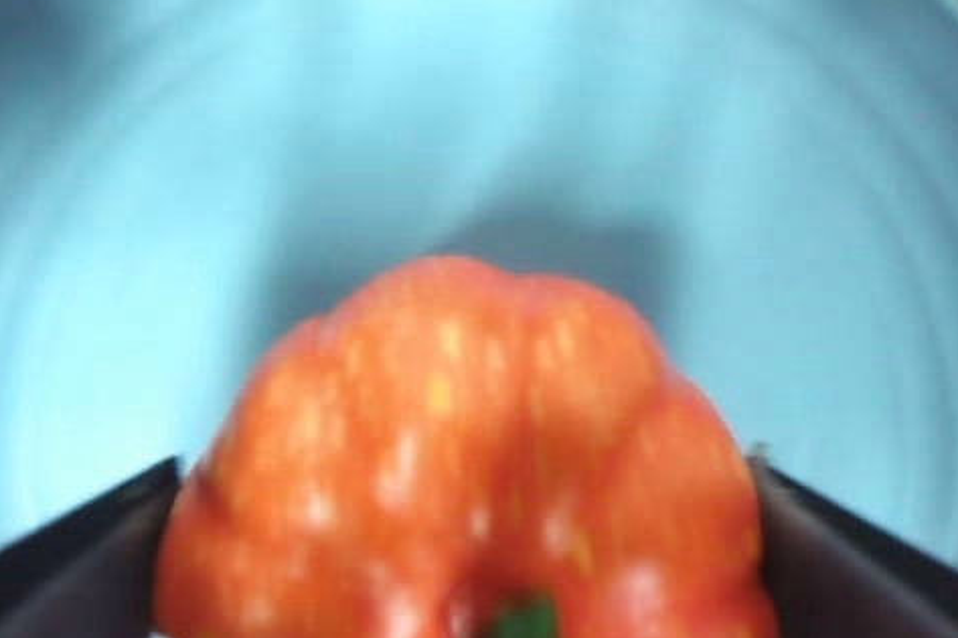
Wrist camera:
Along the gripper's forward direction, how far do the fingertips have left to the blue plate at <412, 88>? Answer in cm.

about 4.5 cm

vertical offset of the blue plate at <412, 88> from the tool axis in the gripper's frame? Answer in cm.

5.1 cm up

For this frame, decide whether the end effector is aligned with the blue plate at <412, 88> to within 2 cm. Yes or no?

no

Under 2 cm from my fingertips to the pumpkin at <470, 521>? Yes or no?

no

